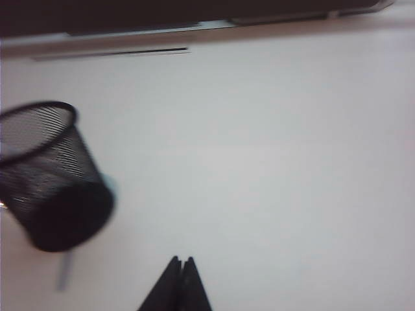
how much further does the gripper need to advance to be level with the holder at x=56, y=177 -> 12.3 centimetres.
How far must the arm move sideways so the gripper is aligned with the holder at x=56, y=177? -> 11.5 centimetres left.
